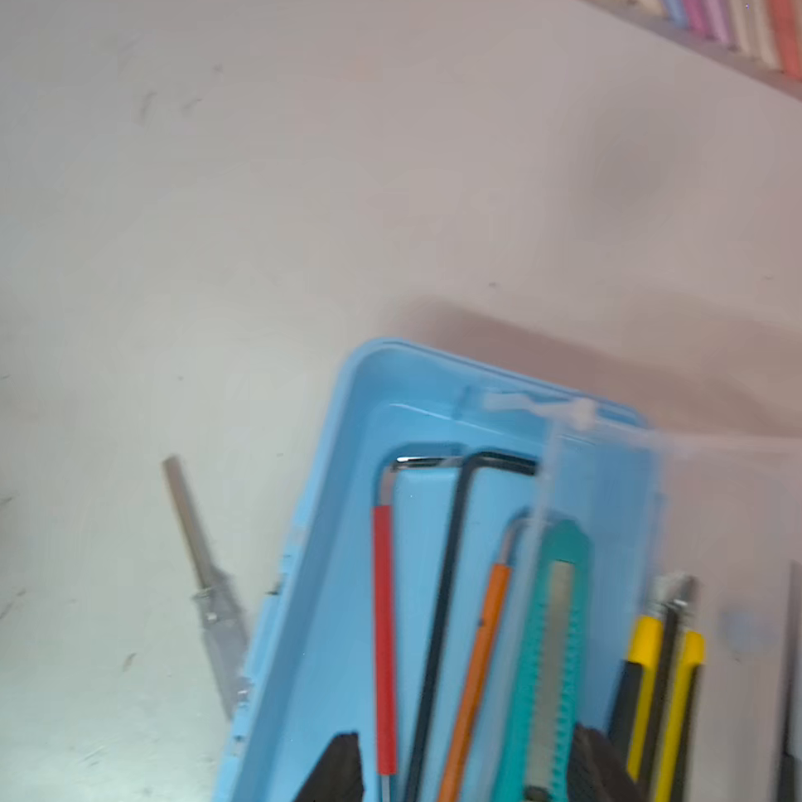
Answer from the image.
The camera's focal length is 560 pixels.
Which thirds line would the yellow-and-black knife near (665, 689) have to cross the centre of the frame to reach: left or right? left
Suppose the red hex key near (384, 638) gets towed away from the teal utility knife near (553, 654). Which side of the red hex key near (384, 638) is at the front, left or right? left
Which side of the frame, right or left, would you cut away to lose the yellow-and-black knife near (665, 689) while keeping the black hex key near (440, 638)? right
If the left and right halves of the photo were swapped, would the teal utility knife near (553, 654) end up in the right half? no
